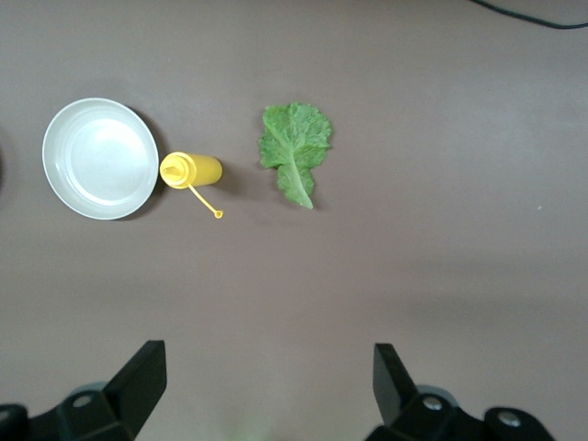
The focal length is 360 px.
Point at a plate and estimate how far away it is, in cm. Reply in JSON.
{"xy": [101, 160], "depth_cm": 60.4}
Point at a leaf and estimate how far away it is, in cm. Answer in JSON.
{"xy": [295, 146], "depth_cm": 56.7}
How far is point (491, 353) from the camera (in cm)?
62.2
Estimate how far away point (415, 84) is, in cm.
56.2
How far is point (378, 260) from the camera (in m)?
0.609
